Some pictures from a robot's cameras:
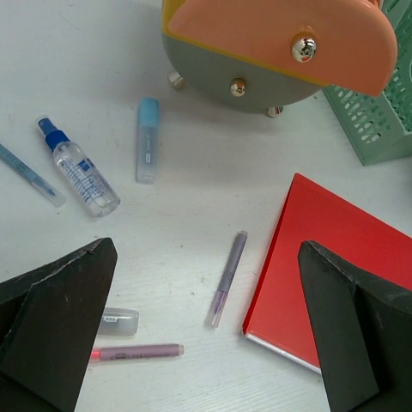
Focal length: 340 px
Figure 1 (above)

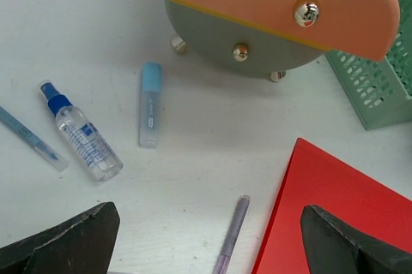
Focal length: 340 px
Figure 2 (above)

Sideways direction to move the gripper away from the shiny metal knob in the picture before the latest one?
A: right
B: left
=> B: left
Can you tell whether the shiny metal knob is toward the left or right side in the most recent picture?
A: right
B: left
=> A: right
